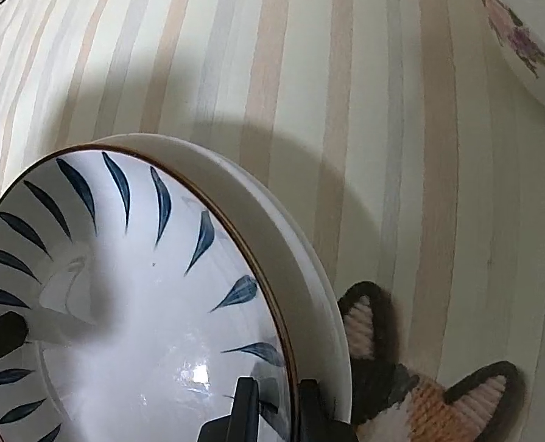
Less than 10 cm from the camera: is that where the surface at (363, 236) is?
no

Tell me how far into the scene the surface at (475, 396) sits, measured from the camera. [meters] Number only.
0.122

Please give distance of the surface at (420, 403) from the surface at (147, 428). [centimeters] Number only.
11.5

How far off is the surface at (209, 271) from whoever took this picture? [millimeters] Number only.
134

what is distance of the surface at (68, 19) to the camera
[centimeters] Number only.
24.2

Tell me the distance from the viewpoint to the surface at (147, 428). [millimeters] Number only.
137

